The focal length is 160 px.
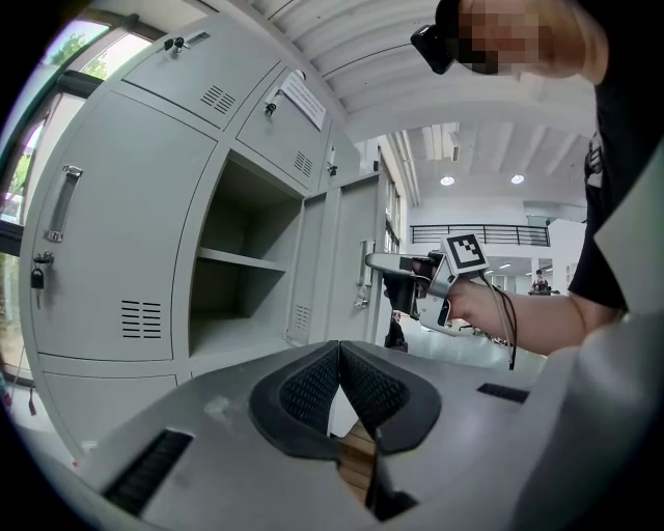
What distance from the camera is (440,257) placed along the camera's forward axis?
0.206 metres

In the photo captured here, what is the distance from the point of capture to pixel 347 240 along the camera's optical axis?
1.135ft

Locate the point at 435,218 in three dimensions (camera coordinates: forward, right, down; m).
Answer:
(5.939, 4.374, -2.010)

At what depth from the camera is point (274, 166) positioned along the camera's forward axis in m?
0.346

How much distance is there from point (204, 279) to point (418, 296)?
716 millimetres

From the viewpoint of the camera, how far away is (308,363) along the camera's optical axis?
0.236 feet

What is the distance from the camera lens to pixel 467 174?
448.2 cm

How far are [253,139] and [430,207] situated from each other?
7.666 metres

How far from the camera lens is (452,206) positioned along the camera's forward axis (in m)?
5.581

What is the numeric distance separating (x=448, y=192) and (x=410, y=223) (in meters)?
2.292

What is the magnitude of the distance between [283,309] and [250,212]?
18.43 inches

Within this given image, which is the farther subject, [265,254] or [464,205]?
[464,205]

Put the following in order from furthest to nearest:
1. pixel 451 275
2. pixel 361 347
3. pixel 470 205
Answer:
pixel 470 205 → pixel 451 275 → pixel 361 347

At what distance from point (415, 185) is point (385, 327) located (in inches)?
261.31

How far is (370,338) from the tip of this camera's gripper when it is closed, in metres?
0.192

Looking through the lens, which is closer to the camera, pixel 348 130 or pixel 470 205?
pixel 348 130

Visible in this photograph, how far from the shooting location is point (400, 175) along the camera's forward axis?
16.262 feet

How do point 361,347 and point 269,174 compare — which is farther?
point 269,174

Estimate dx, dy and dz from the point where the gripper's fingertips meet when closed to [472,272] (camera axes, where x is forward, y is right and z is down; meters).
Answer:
(0.073, 0.192, -0.042)

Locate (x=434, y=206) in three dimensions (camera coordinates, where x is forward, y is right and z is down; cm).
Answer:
(601.6, 443.5, -256.5)

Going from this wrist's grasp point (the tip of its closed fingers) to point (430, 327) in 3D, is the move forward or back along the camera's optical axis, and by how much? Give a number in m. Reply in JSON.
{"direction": "forward", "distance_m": 0.092}

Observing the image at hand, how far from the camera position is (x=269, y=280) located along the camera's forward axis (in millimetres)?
502

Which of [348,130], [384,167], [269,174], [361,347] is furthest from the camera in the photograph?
[384,167]

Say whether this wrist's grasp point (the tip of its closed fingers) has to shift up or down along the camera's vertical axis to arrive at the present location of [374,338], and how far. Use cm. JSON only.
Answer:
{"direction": "down", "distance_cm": 8.6}

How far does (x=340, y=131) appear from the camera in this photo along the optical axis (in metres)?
0.601

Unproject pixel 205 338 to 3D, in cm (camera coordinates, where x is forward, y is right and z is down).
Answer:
(29.0, -30.3, 17.6)

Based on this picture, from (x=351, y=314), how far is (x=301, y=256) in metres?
0.211
